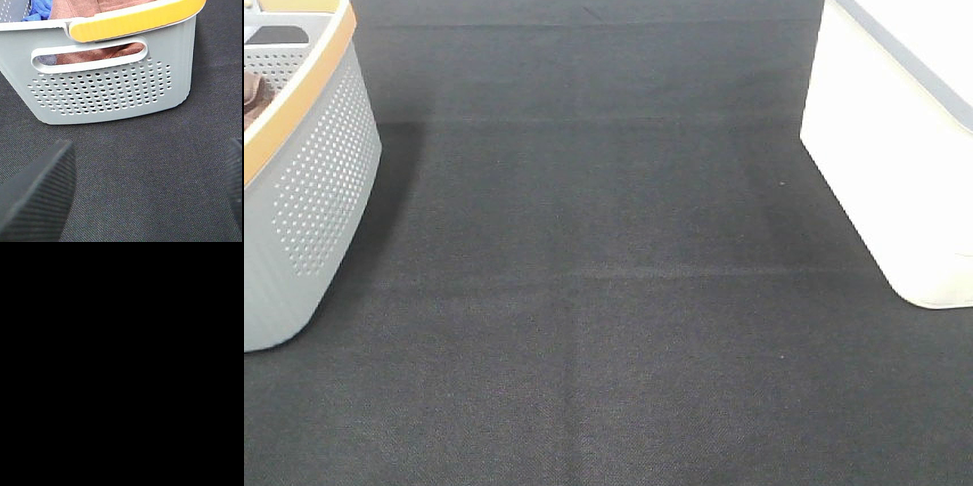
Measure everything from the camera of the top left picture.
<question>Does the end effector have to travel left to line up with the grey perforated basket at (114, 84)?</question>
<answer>yes</answer>
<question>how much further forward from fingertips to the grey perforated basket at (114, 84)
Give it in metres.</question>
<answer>Around 0.239 metres forward.</answer>
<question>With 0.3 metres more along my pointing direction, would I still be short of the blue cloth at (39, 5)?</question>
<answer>yes</answer>
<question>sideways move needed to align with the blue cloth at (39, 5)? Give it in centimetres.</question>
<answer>Best guess: 17.2 centimetres to the left.</answer>
